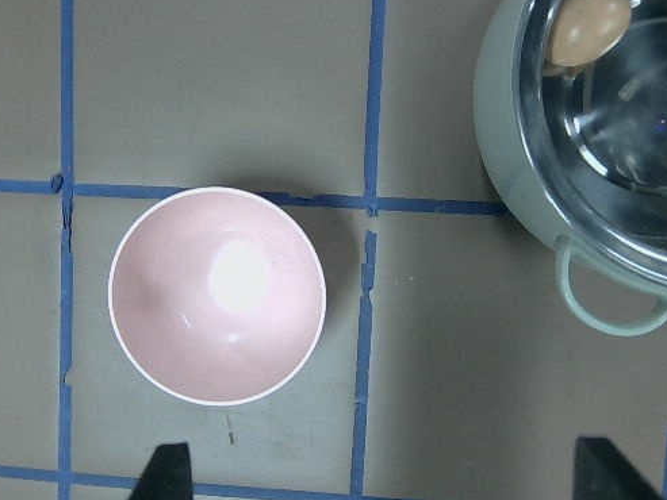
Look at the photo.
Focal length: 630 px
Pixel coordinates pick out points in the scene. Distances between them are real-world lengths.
| distance the spot at (577, 418) to the spot at (99, 64) | 0.456 meters |
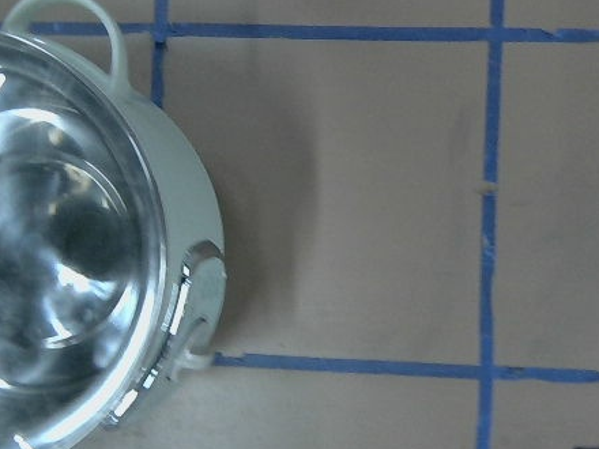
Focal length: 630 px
| distance the spot at (287, 177) to the spot at (488, 346) | 0.186 meters |
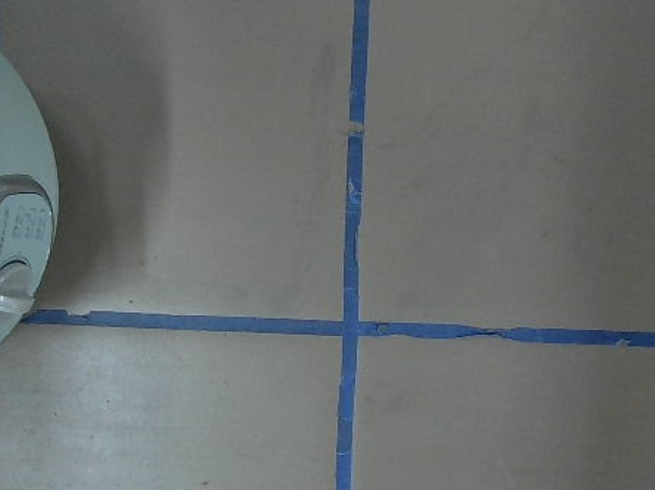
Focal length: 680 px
| distance the spot at (140, 288) to the spot at (643, 101) | 0.345 meters |
